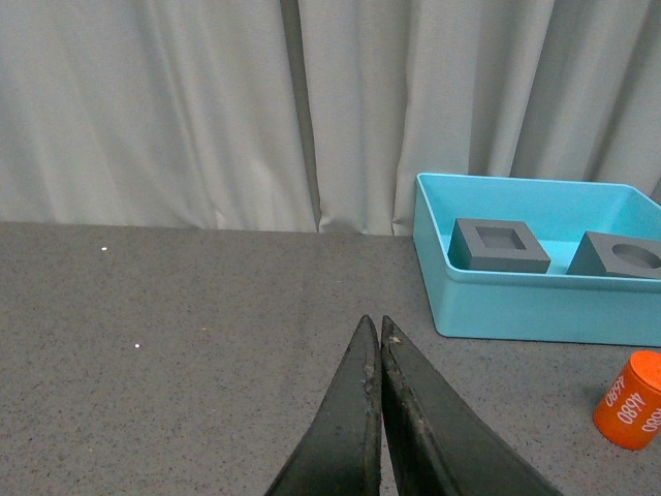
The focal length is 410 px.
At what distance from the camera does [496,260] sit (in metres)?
0.464

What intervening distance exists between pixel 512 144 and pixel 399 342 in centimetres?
57.4

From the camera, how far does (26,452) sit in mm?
344

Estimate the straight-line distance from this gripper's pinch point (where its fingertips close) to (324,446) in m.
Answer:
0.043

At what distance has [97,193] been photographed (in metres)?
0.627

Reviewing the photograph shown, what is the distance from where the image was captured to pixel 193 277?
552 millimetres

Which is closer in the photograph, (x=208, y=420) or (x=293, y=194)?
(x=208, y=420)

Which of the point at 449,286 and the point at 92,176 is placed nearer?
the point at 449,286

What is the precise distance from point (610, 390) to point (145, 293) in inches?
20.31

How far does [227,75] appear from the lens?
53.6cm

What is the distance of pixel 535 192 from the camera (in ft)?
2.016

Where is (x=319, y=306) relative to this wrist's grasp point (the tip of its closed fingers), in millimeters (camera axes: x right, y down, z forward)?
(-23, 46, 411)

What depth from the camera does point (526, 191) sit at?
614 millimetres

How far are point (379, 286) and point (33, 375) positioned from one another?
15.62 inches

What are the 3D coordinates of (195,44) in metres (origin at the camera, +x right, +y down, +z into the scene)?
(-0.168, -0.263, 0.514)

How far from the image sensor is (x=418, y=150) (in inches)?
22.54

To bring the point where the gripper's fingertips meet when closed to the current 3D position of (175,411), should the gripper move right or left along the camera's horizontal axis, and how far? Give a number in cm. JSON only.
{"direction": "left", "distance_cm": 15.4}

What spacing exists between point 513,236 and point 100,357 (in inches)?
19.50

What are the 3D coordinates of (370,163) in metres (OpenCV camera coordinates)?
(0.060, -0.133, 0.606)

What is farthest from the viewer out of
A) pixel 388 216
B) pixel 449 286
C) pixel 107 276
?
pixel 388 216

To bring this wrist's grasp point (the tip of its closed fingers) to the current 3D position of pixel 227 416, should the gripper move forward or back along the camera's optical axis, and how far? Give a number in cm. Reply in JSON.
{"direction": "forward", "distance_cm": 27.7}

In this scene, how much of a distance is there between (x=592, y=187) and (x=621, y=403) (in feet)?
1.207

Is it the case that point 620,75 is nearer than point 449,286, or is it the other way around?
point 449,286

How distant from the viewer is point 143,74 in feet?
1.733

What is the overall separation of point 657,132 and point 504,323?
38.3cm

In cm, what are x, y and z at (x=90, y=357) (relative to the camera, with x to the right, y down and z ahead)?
(-25.3, 10.9, 43.2)

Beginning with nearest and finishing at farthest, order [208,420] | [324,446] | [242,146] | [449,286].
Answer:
[324,446]
[208,420]
[449,286]
[242,146]
